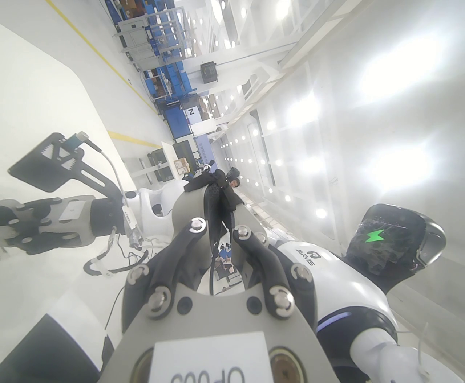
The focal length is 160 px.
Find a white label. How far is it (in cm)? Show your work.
Location: (178, 361)
Opposite edges: (153, 357), (268, 357)
Size in the image = 268 - 153 = 115 px
Actual size ≈ 3.5 cm
Distance = focal length * actual size / size in the image = 160 * 3.5 / 115 = 4.9 cm
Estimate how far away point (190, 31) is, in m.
4.595
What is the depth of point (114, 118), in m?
2.472
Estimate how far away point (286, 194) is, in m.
6.211
